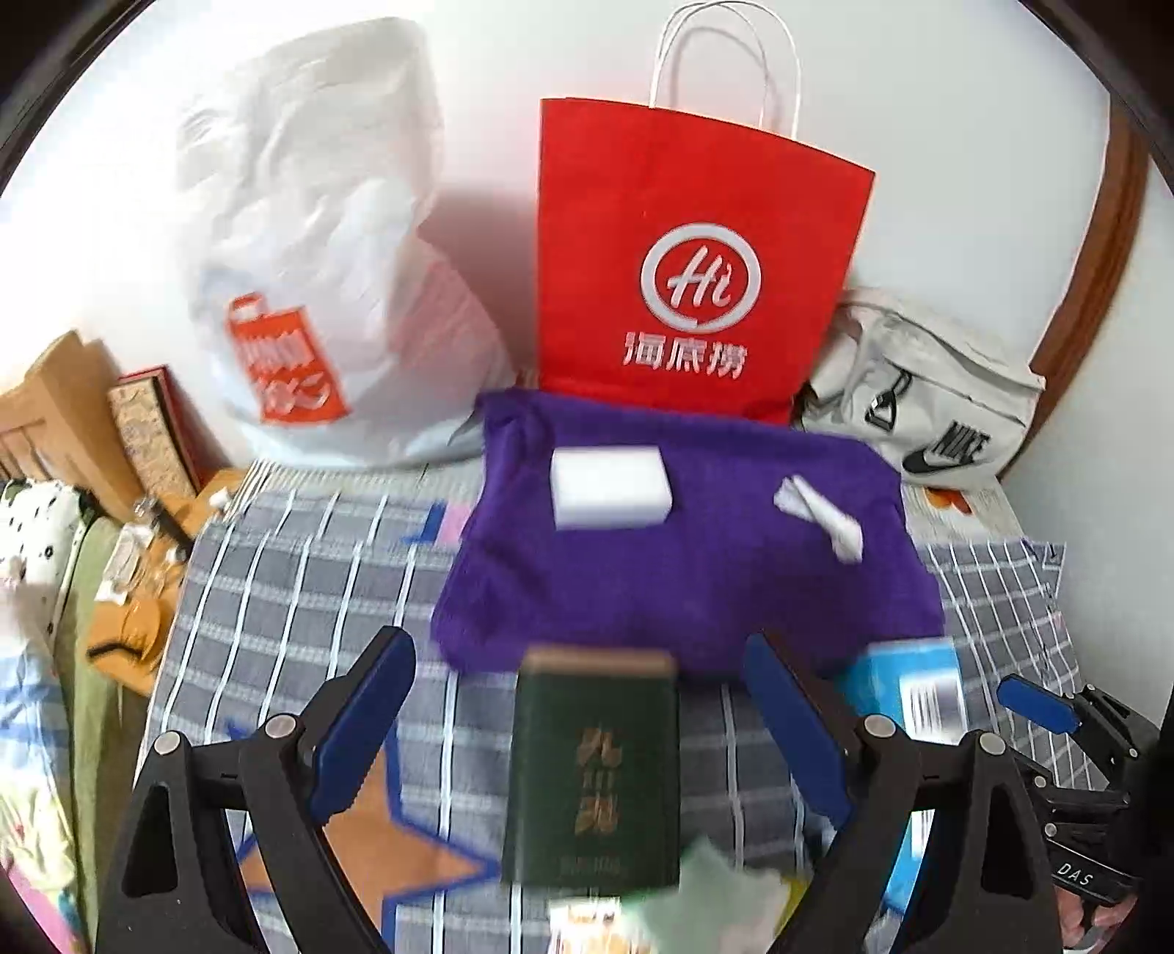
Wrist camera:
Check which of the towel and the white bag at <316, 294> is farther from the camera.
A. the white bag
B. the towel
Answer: B. the towel
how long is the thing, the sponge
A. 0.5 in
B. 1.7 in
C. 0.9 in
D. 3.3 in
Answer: D. 3.3 in
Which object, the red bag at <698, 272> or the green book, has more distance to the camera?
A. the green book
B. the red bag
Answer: B. the red bag
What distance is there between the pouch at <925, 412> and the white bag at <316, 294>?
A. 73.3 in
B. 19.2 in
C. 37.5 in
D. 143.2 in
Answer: B. 19.2 in
